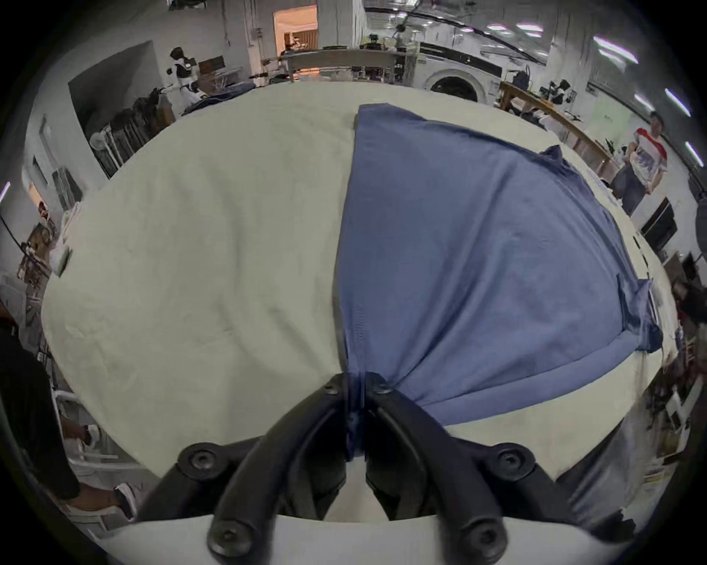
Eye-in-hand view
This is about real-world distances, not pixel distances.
The vector from the spot at x=168, y=268 to the spot at x=253, y=160 has a length of 17.2 centimeters.
The camera depth at the spot at x=194, y=198 is 19.6 centimeters.
Relative to the camera, the spot at x=455, y=186 sits at a depth of 22.6 centimeters.
The range from the camera to the spot at x=409, y=126 is 27.3 centimeters.
